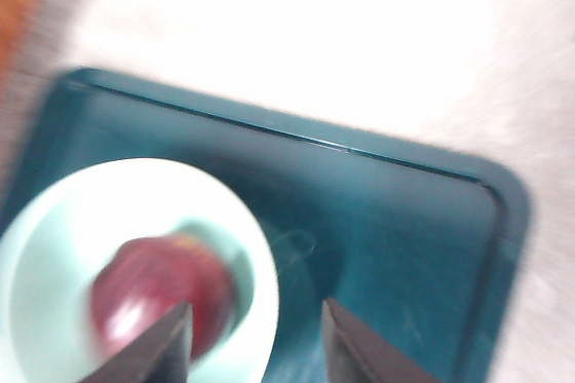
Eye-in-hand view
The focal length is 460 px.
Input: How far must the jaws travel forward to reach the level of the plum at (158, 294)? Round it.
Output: 2 in
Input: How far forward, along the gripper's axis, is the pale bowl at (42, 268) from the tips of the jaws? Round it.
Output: 3 in
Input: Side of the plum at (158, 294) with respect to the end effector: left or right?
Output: Left
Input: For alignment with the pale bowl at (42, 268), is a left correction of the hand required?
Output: Yes
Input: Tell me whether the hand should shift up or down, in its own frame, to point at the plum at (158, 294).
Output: Down
